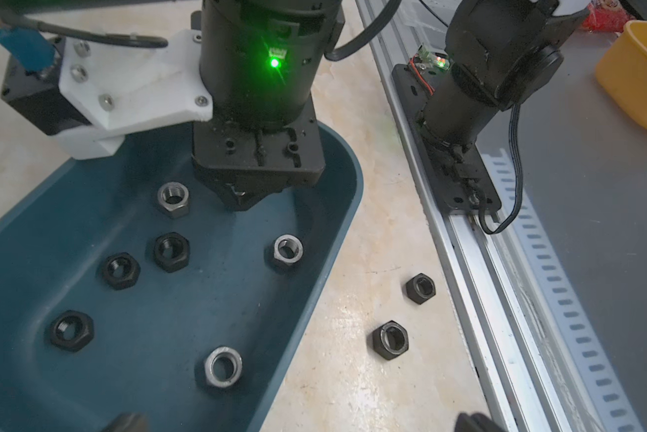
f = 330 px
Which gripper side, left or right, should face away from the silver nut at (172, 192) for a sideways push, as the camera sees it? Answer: right
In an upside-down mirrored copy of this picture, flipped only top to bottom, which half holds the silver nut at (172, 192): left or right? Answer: left
